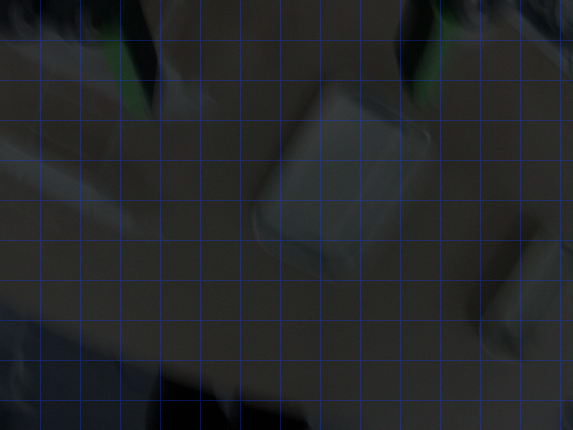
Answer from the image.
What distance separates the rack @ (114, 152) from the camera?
Seen from the camera, the rack @ (114, 152) lies at a depth of 16.8 in.
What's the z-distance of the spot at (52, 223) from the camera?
The spot at (52, 223) is at a depth of 17.4 in.
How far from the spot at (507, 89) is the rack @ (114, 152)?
The distance from the rack @ (114, 152) to the spot at (507, 89) is 18.1 in.
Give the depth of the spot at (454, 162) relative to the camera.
Looking through the camera, the spot at (454, 162) is about 19.1 in away.
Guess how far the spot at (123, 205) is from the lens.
The spot at (123, 205) has a depth from the camera of 17.7 in.
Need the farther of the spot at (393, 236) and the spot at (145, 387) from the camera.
Of the spot at (393, 236) and the spot at (145, 387), the one farther from the camera is the spot at (145, 387).
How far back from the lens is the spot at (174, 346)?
In this image, the depth of the spot at (174, 346) is roughly 20.5 in.
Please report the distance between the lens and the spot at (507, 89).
The picture puts the spot at (507, 89) at a depth of 18.2 in.
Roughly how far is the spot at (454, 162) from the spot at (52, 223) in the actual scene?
The vector from the spot at (454, 162) to the spot at (52, 223) has a length of 18.7 in.
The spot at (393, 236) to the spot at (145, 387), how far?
The spot at (393, 236) and the spot at (145, 387) are 59.2 in apart.
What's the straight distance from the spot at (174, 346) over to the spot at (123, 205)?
The vector from the spot at (174, 346) to the spot at (123, 205) has a length of 7.7 in.
